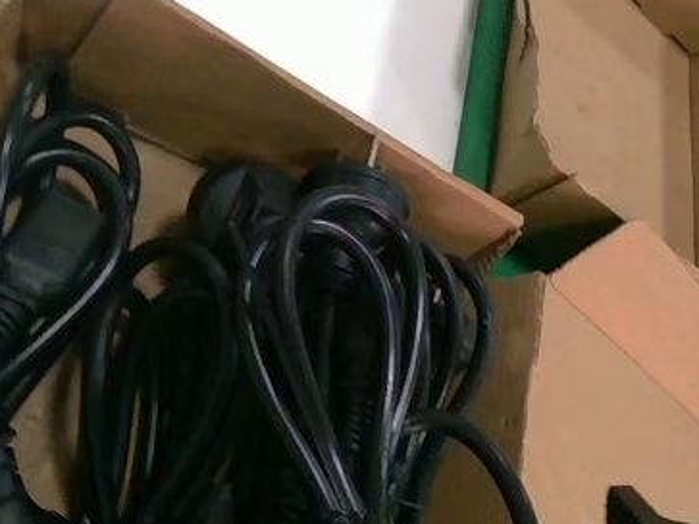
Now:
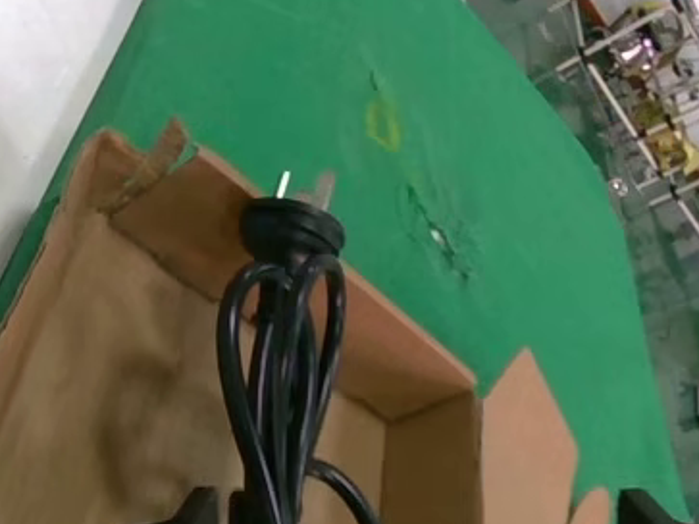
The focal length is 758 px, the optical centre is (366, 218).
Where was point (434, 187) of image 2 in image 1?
out of view
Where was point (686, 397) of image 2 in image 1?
out of view
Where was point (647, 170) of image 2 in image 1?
out of view
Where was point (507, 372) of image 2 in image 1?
out of view
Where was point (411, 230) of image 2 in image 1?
out of view
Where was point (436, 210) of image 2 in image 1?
out of view
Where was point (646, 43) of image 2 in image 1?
out of view
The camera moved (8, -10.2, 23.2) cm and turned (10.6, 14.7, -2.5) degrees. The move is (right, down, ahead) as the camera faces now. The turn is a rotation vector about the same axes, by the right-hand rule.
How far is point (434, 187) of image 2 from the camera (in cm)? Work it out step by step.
Match in image 1: out of view, so can't triangulate
Estimated depth: about 52.4 cm
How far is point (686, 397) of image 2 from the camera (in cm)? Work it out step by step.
Match in image 1: out of view, so can't triangulate
Estimated depth: about 349.7 cm
